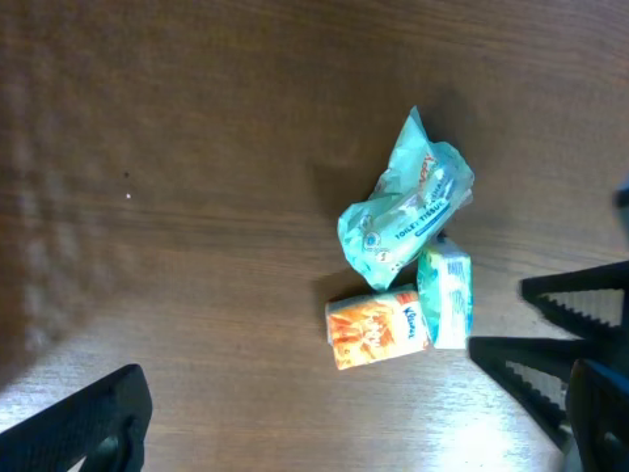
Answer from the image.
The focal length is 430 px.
Q: From the camera's view, does the gripper sit left or right of the orange carton at [374, 332]?
A: left
Q: Hey, if I nudge the gripper 8 cm forward, are the fingertips going to end up past the orange carton at [374, 332]? (Y/N)
A: N.
Q: Would the crumpled teal pouch be too far away for the gripper fingertips to reach if they can move at most 9 cm in a straight line? (Y/N)
A: Y.
Q: Which way does the white-and-green tissue pack need to move, left or right, to be horizontally centred in the photo?
A: left
Q: In the image, to move the crumpled teal pouch to the white-and-green tissue pack, is the direction down or up?
A: down
Q: Which way, up or down in the image, would the orange carton at [374, 332] have to slide to end up at the crumpled teal pouch?
A: up
